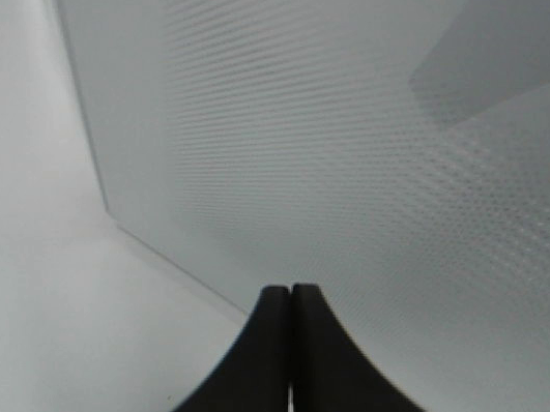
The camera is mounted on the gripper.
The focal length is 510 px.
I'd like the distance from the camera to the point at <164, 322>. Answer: About 11.4in
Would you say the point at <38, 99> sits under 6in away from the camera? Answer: No
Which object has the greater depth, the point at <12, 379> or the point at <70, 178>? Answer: The point at <70, 178>
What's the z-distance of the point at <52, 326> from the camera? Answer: About 11.1in
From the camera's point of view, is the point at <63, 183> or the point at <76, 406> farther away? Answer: The point at <63, 183>
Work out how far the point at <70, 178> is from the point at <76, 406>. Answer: About 5.3in
